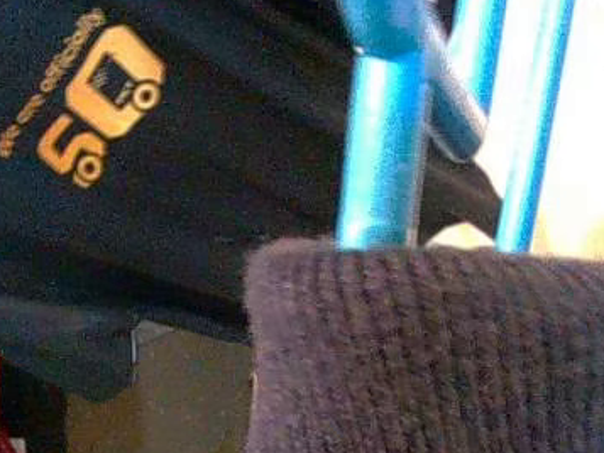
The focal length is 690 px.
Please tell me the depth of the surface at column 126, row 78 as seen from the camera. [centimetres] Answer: 46.8 cm
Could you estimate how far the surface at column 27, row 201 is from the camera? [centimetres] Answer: 48.8 cm
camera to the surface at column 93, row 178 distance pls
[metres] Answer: 0.498 m
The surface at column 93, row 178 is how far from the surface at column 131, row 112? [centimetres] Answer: 5.7 cm
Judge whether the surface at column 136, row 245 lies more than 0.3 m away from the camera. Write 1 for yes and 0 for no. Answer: 1
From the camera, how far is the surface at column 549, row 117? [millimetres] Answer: 111 mm
